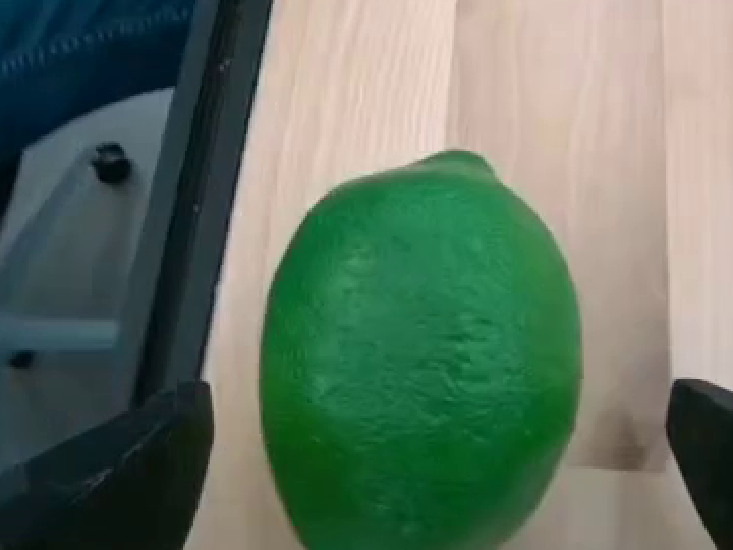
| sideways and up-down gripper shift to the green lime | left: 0.5 centimetres / up: 1.8 centimetres |
